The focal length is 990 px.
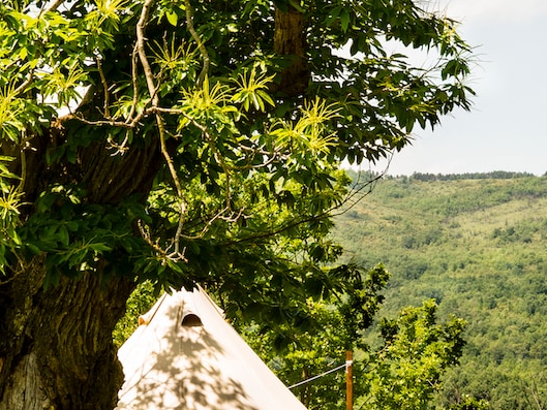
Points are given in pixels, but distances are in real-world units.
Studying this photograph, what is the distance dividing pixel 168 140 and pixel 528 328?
57.5 m

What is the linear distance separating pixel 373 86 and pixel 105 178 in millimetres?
2448

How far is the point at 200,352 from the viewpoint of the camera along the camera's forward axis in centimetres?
1128

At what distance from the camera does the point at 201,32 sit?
7594mm

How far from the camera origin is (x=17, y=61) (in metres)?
7.17

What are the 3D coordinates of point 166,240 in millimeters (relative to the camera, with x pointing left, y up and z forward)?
(895, -301, 8567)

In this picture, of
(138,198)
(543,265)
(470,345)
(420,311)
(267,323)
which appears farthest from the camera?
(543,265)

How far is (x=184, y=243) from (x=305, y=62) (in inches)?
72.5

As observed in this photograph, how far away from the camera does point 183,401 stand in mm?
10894

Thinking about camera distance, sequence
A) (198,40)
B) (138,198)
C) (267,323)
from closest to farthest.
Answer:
(198,40) → (138,198) → (267,323)

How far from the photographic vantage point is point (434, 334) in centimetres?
2907

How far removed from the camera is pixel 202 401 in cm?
1084

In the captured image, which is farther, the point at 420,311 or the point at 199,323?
the point at 420,311

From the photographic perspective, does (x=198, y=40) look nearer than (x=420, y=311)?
Yes

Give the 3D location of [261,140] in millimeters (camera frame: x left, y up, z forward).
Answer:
(82, 448, 7011)

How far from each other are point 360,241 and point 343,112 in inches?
2669

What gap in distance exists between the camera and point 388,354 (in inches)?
1166

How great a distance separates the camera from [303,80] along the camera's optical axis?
8546mm

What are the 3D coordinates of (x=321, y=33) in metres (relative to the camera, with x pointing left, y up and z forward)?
(-0.42, 1.51, 8.78)

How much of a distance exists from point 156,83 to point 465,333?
57.2m

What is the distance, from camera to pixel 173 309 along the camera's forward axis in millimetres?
11599

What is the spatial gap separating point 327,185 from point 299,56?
1967 mm
